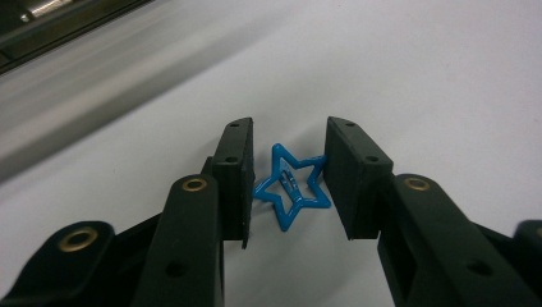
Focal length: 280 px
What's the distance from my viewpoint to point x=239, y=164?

3.0 inches

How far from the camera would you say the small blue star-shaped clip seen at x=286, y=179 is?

4.3 inches

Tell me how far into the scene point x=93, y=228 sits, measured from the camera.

2.4 inches

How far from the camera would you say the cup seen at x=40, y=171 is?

Not in this picture

